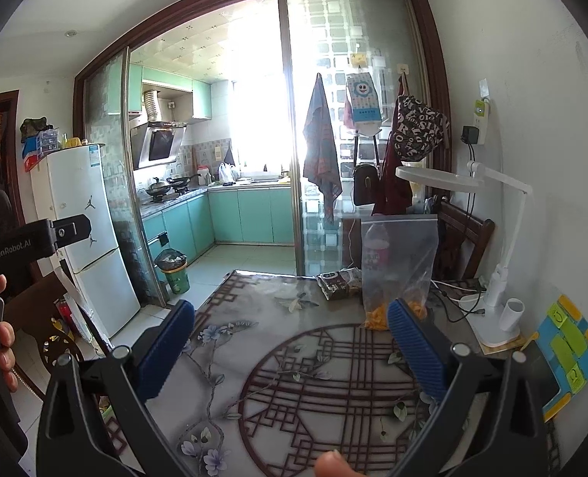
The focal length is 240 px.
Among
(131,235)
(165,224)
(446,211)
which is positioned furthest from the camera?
(165,224)

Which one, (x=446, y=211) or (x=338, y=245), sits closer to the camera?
(x=446, y=211)

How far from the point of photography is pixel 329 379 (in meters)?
0.40

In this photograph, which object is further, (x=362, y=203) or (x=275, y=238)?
(x=275, y=238)

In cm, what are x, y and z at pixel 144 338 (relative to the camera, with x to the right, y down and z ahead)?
(-6.3, 4.3, 7.9)

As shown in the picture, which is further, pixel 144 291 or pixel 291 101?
pixel 144 291

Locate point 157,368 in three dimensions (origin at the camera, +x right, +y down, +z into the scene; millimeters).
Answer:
(-55, 53, 74)

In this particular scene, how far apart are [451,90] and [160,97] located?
308.6 cm

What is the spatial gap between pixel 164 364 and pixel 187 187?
299.3 centimetres

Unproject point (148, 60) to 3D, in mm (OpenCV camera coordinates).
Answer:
(-1450, -1760, 1508)

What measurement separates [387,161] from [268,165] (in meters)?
2.29

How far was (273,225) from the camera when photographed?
9.252 feet

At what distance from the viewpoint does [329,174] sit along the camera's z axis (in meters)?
1.04

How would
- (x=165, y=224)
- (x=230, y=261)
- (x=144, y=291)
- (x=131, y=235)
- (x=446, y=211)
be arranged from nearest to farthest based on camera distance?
(x=446, y=211)
(x=131, y=235)
(x=144, y=291)
(x=165, y=224)
(x=230, y=261)

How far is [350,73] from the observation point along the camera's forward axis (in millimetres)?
891

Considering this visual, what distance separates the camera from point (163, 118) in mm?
2445

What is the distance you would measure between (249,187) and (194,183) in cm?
95.7

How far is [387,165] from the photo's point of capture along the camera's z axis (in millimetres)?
933

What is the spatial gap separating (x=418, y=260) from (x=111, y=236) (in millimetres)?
1959

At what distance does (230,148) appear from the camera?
10.149 ft

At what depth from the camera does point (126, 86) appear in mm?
1141

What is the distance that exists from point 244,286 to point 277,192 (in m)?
2.03

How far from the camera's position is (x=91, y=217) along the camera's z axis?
4.047 feet
